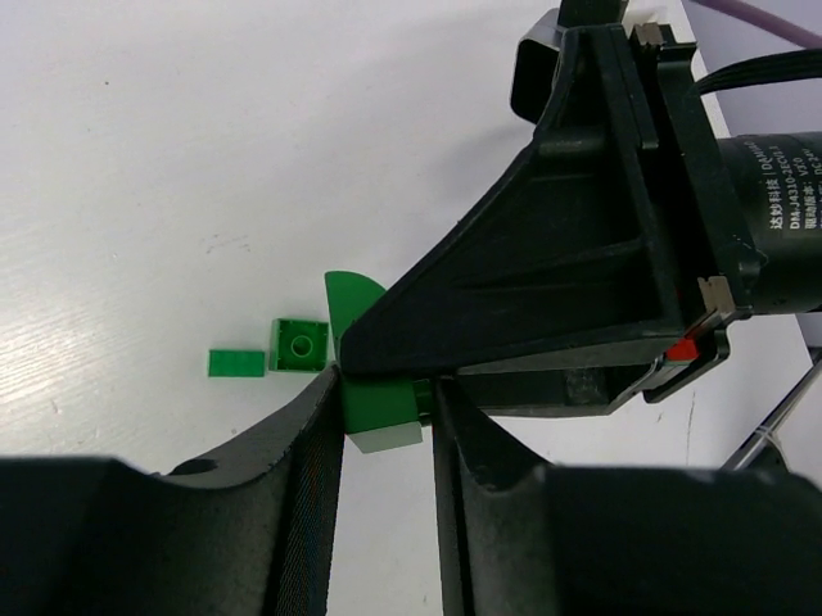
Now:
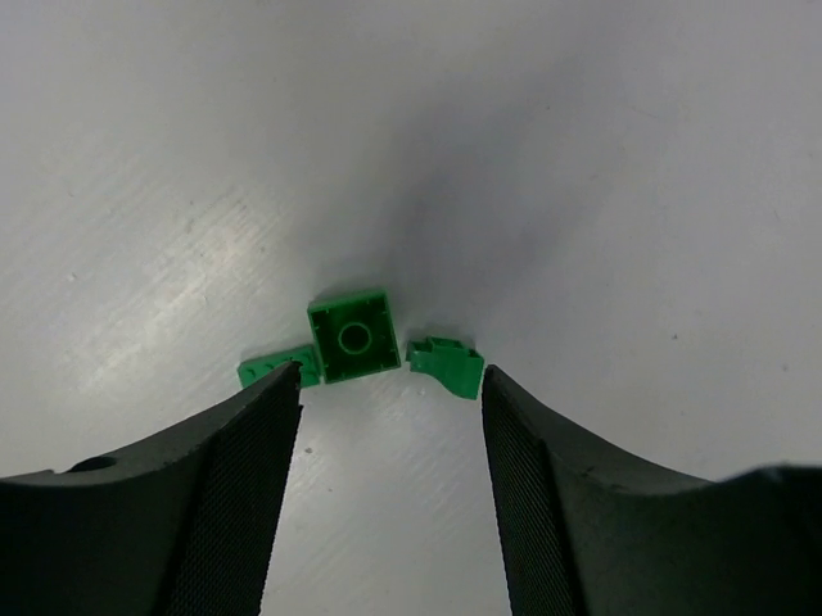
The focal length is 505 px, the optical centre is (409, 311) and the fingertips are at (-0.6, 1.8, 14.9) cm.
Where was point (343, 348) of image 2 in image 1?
[294, 350]
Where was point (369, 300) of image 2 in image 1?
[317, 323]
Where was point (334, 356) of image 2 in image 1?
[285, 354]
